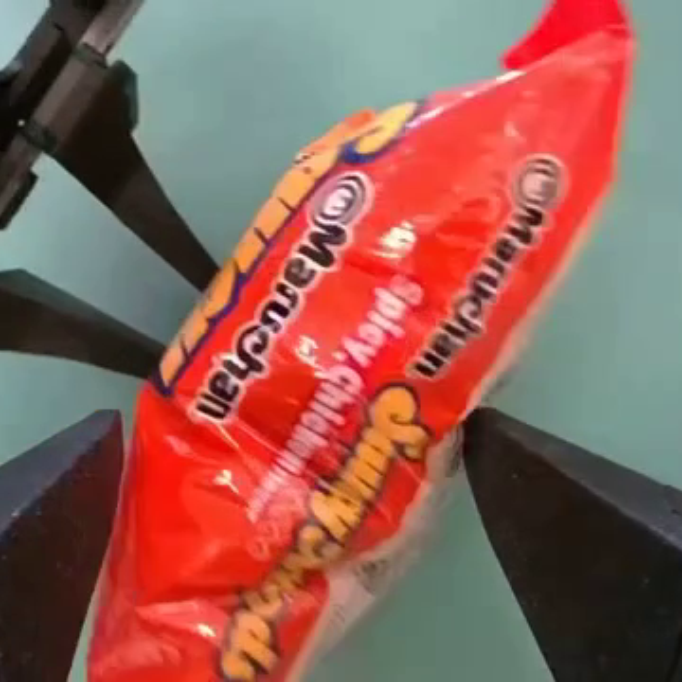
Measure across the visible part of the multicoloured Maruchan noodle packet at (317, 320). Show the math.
Real size ~ 4.8 cm
Edge pixels: (221, 269), (473, 404)
Apparent size = sqrt((473 - 221)**2 + (404 - 269)**2) = 286 px
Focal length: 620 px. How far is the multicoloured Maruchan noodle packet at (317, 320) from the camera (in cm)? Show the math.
Distance = focal length * real size / apparent size = 620 * 4.8 / 286 = 10.4 cm
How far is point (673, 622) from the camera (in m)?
0.062
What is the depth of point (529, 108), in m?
0.094
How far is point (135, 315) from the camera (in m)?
0.224
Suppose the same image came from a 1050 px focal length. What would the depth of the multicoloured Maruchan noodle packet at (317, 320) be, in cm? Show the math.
Distance = focal length * real size / apparent size = 1050 * 4.8 / 286 = 17.6 cm
